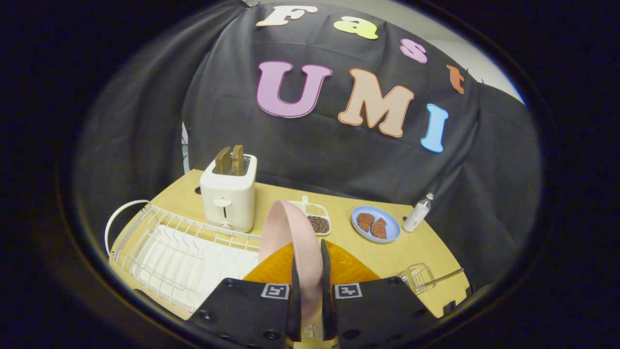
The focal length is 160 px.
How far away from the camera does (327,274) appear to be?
84 millimetres

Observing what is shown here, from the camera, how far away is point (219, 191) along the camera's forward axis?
0.28 metres

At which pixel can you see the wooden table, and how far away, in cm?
(426, 252), 41.5 cm

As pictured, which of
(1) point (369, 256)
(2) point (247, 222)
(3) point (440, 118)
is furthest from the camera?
(3) point (440, 118)

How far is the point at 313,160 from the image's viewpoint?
0.73 meters

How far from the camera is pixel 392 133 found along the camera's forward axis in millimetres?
670

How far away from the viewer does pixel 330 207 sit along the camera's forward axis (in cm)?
58.5

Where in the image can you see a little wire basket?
[416, 277]

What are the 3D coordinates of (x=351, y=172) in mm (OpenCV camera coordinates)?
(180, -45, 757)

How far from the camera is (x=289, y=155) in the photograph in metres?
0.71

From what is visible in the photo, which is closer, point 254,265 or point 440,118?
point 254,265

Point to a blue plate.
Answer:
(375, 223)

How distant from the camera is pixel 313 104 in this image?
0.61 metres

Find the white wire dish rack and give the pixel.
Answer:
(179, 252)

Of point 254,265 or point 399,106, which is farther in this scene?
point 399,106

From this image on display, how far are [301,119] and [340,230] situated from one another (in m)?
0.53

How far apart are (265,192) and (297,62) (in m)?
0.66

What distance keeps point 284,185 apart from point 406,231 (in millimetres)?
611

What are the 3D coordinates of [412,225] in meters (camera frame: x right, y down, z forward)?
(0.375, 0.196, 0.501)

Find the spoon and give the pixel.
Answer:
(444,277)

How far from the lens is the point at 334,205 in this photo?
606 mm

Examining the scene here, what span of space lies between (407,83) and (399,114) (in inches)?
8.58

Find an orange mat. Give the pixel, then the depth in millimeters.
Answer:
(348,266), 92 millimeters
